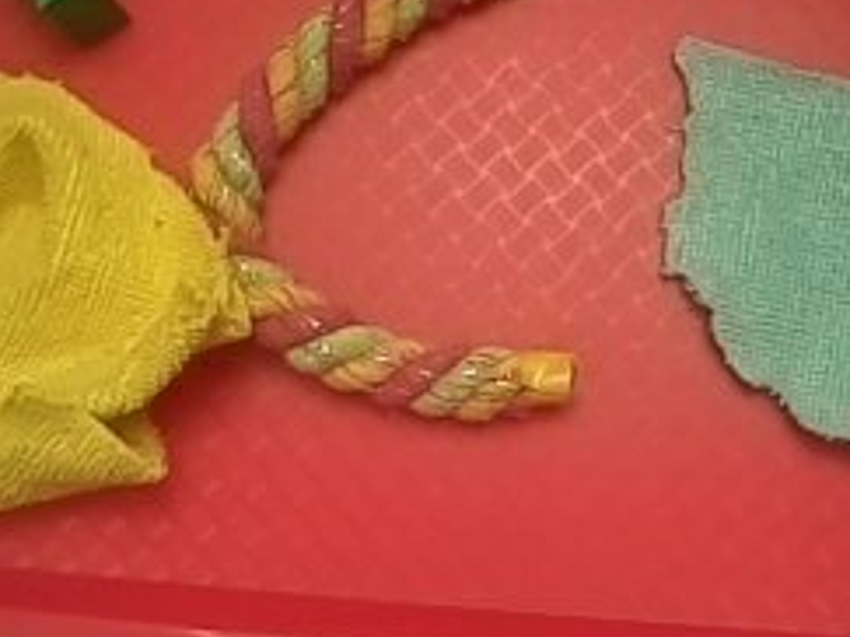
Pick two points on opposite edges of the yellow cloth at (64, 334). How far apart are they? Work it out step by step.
Physical size: about 9.2 cm
Endpoints: (27, 503), (111, 127)
Apparent size = sqrt((111 - 27)^2 + (503 - 127)^2) = 385 px
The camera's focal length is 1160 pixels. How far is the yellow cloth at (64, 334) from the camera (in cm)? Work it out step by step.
Distance = focal length * physical size / apparent size = 1160 * 9.2 / 385 = 27.7 cm
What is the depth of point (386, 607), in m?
0.284
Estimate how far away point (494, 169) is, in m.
0.295
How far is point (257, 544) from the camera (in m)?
0.288
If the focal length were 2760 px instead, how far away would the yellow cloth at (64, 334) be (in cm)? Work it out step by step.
Distance = focal length * physical size / apparent size = 2760 * 9.2 / 385 = 66.0 cm
